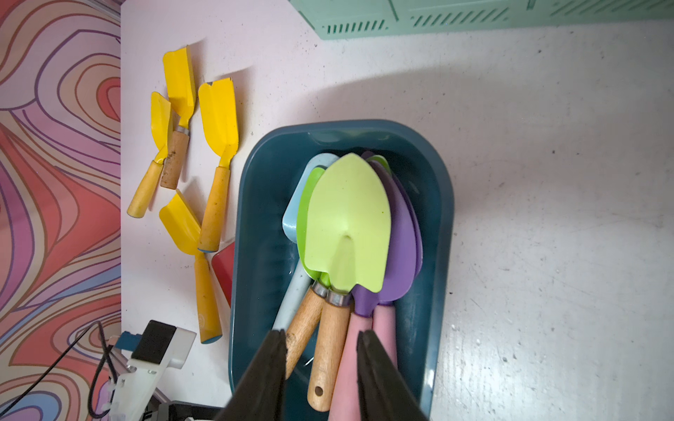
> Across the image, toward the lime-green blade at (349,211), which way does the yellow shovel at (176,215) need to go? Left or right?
Right.
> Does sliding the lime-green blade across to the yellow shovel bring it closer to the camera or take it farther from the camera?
Farther.
